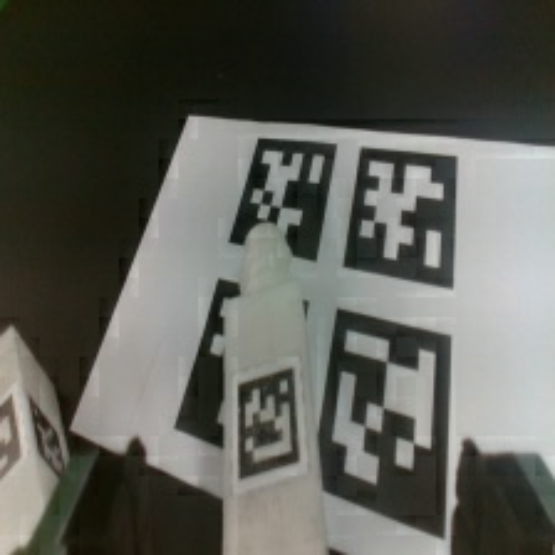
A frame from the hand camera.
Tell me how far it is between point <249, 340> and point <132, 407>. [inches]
about 2.7 inches
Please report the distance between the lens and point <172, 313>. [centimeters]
about 19.2 centimeters
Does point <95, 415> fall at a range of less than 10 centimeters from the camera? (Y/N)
N
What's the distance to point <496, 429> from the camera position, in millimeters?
about 143 millimeters
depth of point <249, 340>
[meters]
about 0.142 meters
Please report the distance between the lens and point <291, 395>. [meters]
about 0.130 meters
